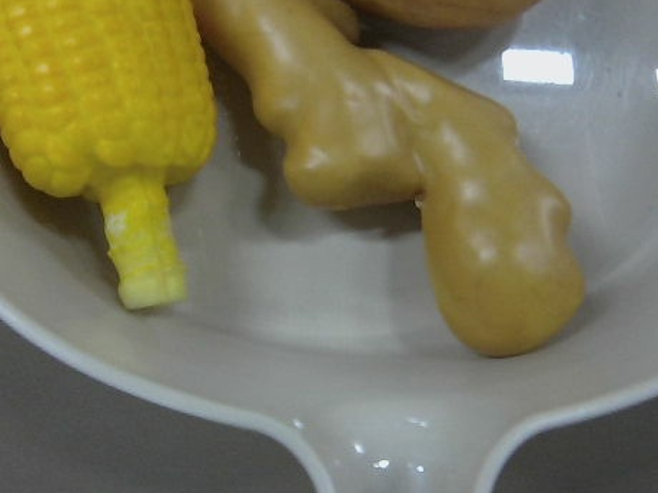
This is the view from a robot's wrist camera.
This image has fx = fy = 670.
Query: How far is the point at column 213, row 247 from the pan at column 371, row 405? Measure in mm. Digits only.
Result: 71
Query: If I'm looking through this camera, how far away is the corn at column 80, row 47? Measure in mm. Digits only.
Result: 150
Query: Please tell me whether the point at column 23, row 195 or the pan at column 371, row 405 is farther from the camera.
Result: point at column 23, row 195
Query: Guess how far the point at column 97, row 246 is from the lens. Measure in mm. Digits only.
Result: 174
